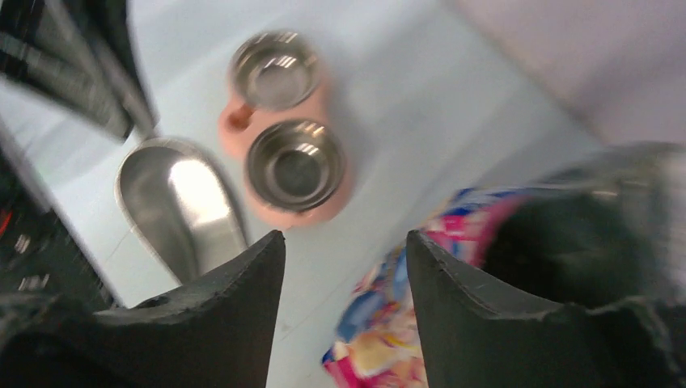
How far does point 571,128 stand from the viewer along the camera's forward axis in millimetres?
570

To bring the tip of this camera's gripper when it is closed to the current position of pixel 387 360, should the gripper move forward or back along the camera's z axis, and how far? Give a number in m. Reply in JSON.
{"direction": "forward", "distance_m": 0.107}

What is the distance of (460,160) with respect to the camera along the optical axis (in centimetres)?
54.6

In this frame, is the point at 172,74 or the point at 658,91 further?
the point at 172,74

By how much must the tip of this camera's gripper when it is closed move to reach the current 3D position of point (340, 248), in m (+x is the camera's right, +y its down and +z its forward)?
(-0.007, 0.060, 0.352)

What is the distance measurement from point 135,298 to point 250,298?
472 mm

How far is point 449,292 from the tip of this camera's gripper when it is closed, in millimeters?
69

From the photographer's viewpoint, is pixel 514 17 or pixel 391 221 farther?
pixel 514 17

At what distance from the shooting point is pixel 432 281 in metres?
0.102

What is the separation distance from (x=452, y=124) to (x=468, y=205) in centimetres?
31.3

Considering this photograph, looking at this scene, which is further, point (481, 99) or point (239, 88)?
point (481, 99)

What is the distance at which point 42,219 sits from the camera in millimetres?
492

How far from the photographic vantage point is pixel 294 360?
459 millimetres

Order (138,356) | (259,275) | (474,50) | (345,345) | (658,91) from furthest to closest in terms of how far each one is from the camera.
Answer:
(474,50), (658,91), (345,345), (259,275), (138,356)

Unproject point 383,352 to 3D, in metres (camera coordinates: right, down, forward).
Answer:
(0.028, 0.120, 0.262)

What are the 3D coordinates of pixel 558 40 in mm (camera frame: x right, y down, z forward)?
(321, -234, 521)

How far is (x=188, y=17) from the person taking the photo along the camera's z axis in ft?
1.964

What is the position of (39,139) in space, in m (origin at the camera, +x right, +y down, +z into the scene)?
(-0.471, -0.085, 0.528)

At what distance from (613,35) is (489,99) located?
17.5 centimetres

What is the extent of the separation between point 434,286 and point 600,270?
0.763ft

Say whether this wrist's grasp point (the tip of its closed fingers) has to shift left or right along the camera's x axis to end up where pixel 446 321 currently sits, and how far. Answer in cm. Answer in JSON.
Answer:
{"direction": "right", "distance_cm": 2.6}

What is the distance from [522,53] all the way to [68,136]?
743 mm

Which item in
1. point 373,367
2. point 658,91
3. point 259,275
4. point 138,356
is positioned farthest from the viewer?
point 658,91

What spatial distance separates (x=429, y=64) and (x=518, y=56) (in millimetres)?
155

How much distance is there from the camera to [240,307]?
89 mm

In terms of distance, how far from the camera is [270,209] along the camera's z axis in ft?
1.525

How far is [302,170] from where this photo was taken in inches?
20.43
